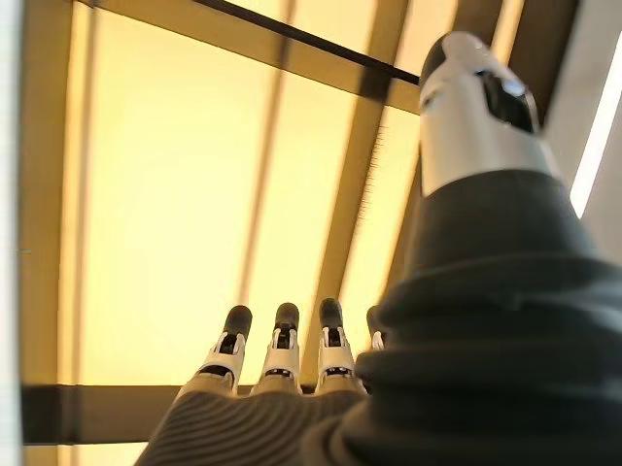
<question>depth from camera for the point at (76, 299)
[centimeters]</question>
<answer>Its depth is about 41.4 centimeters.</answer>
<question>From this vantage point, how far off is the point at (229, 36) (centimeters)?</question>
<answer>It's roughly 36.6 centimeters from the lens.</answer>
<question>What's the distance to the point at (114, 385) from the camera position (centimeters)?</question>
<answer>I'd estimate 45.8 centimeters.</answer>
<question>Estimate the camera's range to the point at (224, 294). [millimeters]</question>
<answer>Depth: 466 millimeters.</answer>
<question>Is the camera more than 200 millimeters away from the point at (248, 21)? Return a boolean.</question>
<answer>True</answer>
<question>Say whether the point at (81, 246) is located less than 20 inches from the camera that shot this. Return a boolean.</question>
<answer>True</answer>
